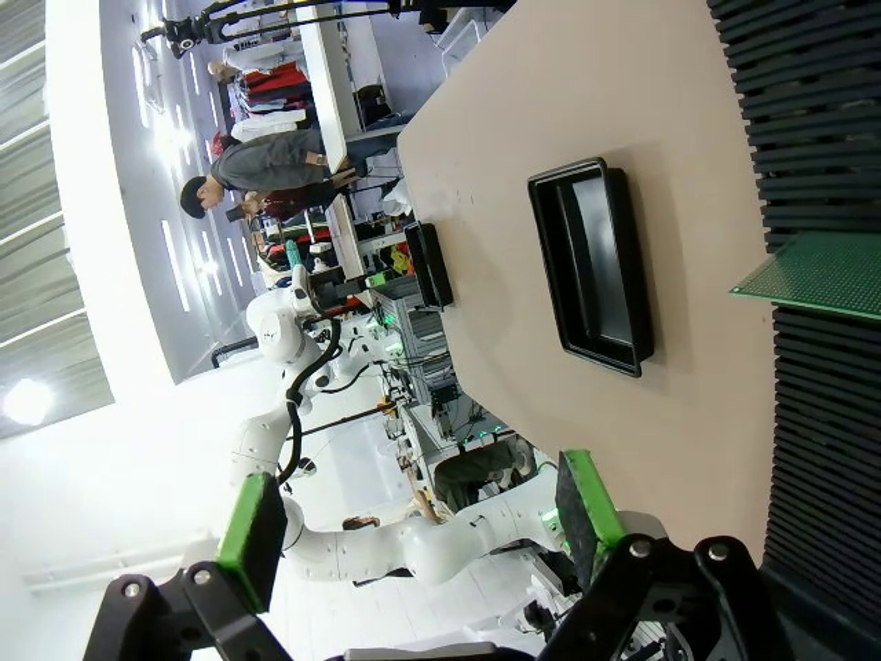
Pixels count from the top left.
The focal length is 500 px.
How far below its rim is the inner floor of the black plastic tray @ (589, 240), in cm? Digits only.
3

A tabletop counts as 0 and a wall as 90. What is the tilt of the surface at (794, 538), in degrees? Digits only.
2

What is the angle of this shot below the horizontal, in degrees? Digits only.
13

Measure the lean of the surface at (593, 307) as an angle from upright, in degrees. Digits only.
84

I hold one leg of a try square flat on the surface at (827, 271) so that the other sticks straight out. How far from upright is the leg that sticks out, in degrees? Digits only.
79

